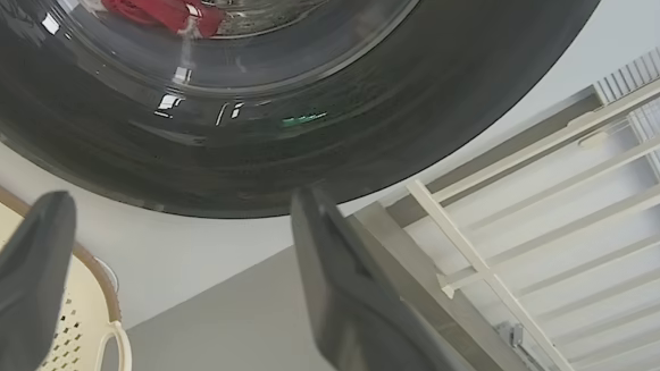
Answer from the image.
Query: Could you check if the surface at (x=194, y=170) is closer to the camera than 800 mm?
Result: Yes.
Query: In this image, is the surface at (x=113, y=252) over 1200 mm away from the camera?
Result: No.
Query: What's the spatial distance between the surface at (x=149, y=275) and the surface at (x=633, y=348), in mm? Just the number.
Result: 2102
